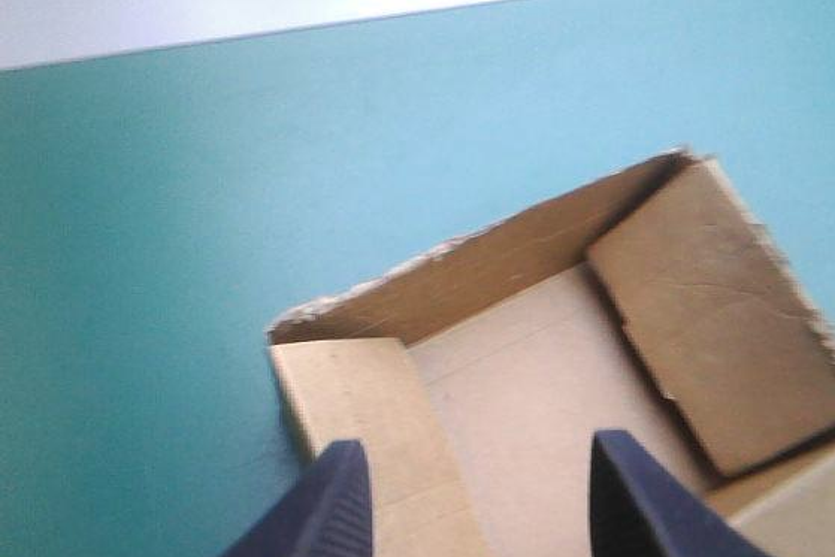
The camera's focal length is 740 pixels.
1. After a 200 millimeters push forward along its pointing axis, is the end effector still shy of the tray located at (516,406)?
Yes
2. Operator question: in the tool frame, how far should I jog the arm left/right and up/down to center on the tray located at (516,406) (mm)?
Right by 30 millimeters; down by 171 millimeters
